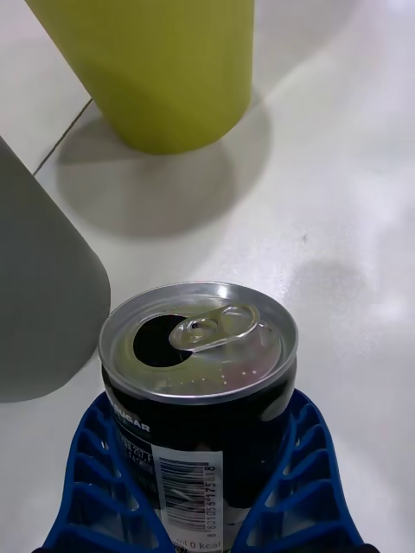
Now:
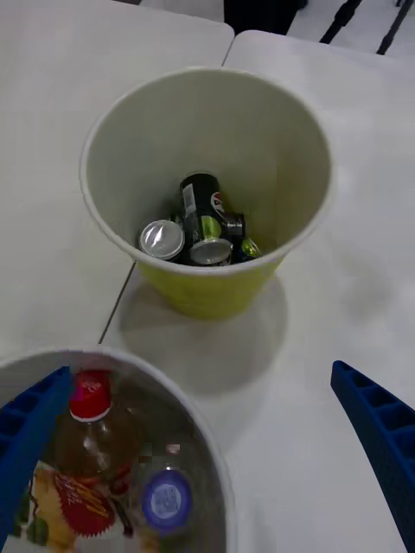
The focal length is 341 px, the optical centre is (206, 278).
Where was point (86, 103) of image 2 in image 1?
out of view
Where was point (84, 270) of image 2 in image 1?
[37, 104]
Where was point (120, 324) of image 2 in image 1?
[60, 158]
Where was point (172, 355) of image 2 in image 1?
[108, 193]
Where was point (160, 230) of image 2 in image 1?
out of view
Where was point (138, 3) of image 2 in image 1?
out of view
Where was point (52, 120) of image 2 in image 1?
out of view
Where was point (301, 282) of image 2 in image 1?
[299, 116]
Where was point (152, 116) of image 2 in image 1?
out of view
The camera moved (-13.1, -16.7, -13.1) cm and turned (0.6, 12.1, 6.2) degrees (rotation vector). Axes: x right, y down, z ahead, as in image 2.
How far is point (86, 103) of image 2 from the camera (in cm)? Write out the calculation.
Same point in image 1: out of view, so can't triangulate
Estimated depth: about 60.6 cm
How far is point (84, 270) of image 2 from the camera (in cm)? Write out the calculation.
Same point in image 1: (37, 104)
Lens distortion: small
With the camera's turn undone = (37, 104) rotated by (-0.6, -12.1, -6.2) degrees = (-85, 109)
Disparity in x = -85 - 84 = -169 px
Pixels from centre = -85 - 206 = -291 px
Depth = (focal length * move right - pixels from centre * move ahead) / disparity = (341 * (-13.1) - (-291) * (-13.1)) / (-169) = (-4467.1 - 3812.1) / (-169) = -8279.2 / (-169) = 49.0 cm
